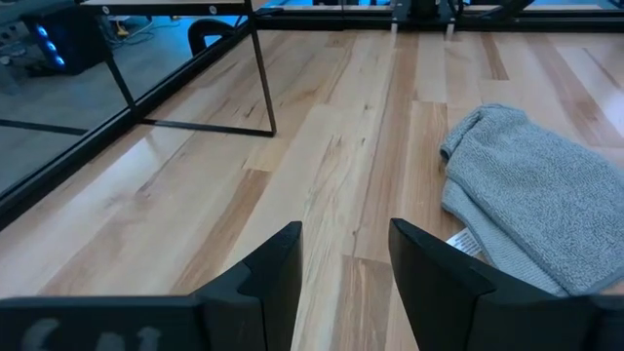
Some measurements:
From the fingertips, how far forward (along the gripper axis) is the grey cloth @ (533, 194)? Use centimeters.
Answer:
Around 15.2 cm to go.
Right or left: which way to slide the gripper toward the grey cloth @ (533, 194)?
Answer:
Going by the photo, right.
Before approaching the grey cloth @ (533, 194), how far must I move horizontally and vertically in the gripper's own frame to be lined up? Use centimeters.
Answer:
It's 17.7 cm right and 4.9 cm down in the gripper's frame.
